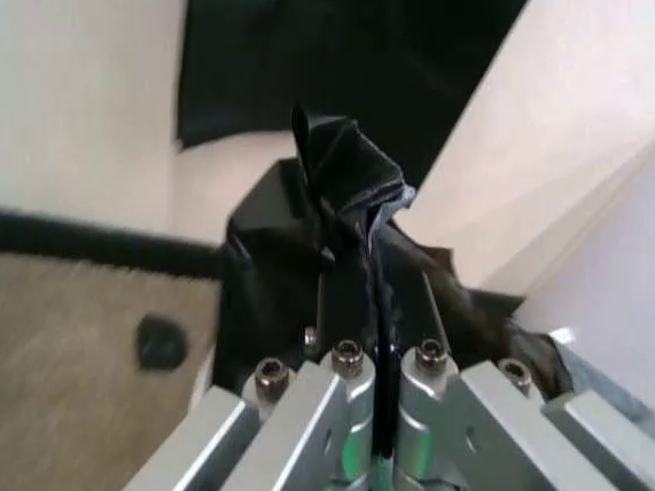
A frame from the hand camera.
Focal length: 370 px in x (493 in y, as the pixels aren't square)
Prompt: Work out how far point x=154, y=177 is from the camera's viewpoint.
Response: 43.8 centimeters from the camera.

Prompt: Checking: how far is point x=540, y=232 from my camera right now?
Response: Point x=540, y=232 sits about 69.4 centimeters away.

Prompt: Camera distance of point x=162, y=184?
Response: Roughly 44.6 centimeters.

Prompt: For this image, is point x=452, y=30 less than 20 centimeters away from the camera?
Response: No

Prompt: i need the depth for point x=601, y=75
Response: 51.0 centimeters or so.

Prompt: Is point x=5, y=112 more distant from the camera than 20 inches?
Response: No

